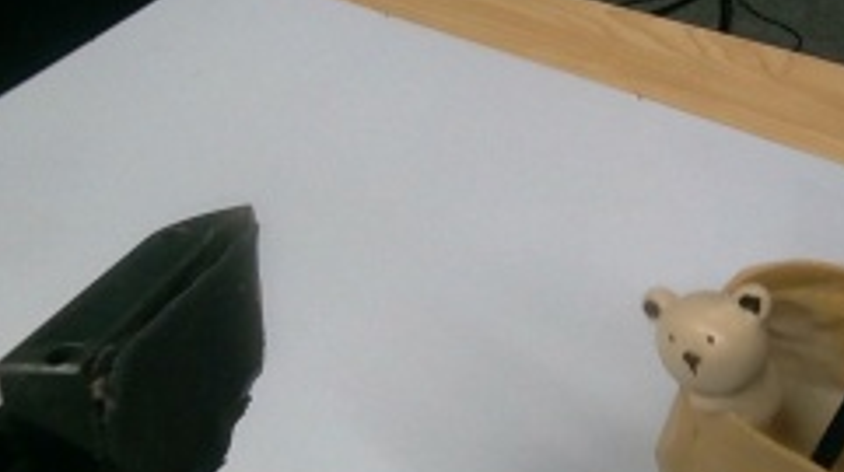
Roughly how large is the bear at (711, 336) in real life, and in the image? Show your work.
Real size ≈ 3.2 cm
Opposite edges: (710, 293), (715, 411)
Size in the image = sqrt((715 - 710)^2 + (411 - 293)^2) = 118 px
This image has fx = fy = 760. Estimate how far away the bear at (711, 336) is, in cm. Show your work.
Distance from the camera = focal length * real size / size in the image = 760 * 3.2 / 118 = 20.6 cm
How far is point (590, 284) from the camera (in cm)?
33.2
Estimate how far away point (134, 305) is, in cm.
7.0
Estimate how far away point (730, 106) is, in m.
0.428
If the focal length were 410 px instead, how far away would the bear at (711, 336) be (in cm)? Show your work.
Distance from the camera = focal length * real size / size in the image = 410 * 3.2 / 118 = 11.1 cm
